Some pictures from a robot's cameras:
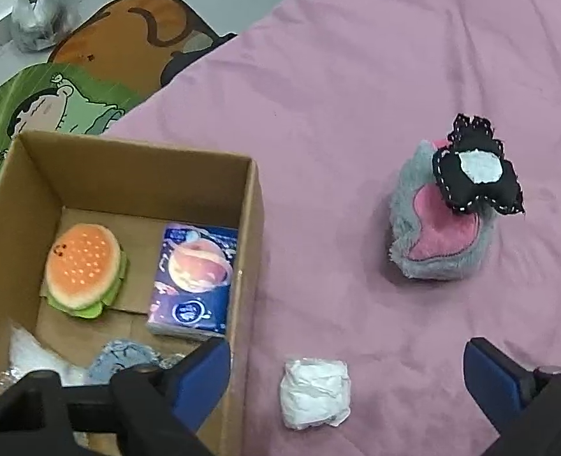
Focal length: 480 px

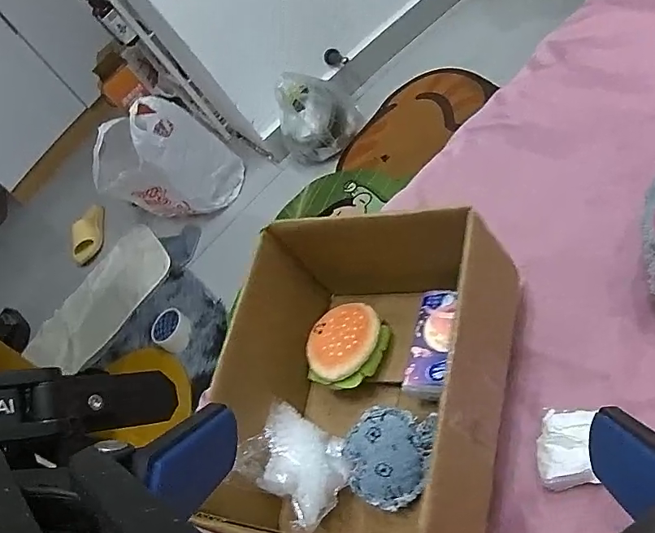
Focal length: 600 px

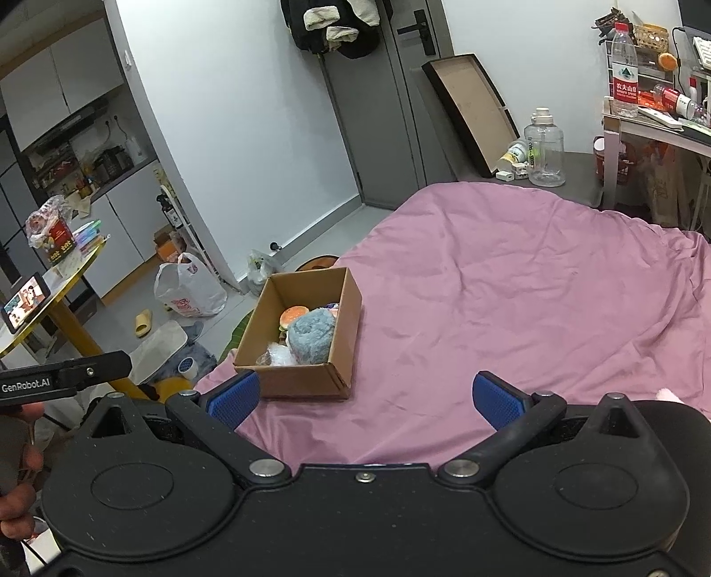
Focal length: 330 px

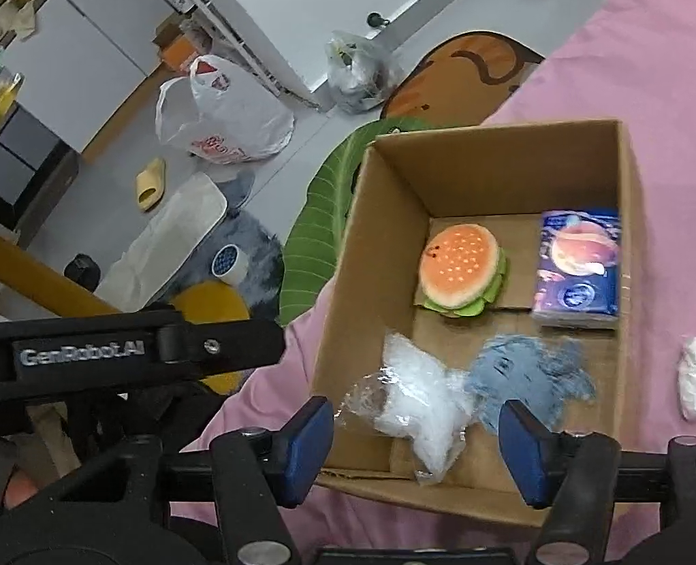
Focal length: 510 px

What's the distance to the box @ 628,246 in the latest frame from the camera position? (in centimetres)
19.4 cm.
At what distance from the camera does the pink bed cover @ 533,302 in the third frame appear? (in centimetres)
47.4 cm.
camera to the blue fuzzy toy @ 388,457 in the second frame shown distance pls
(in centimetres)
34.1 cm.
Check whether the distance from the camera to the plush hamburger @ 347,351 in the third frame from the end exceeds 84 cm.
No.
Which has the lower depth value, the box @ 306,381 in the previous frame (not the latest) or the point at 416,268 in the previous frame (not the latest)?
The box @ 306,381 in the previous frame (not the latest).
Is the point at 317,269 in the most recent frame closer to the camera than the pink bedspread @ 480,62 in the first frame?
No.
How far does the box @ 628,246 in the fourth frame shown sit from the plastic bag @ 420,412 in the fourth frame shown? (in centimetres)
14.2 cm.
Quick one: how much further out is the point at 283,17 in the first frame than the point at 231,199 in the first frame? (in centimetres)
14.6 cm.
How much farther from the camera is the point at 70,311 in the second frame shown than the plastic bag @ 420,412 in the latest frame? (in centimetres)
129.2 cm.
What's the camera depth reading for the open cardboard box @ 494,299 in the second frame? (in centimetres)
32.7 cm.
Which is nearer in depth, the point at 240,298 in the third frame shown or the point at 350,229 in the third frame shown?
The point at 240,298 in the third frame shown.
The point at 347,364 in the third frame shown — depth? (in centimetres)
45.4 cm.
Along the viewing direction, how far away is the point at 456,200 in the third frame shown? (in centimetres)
75.8 cm.
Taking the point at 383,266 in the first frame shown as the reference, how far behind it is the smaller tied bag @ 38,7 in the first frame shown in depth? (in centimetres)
59.7 cm.
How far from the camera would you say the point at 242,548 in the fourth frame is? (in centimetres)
5.9 cm.
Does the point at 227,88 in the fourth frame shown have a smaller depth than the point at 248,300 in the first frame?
No.
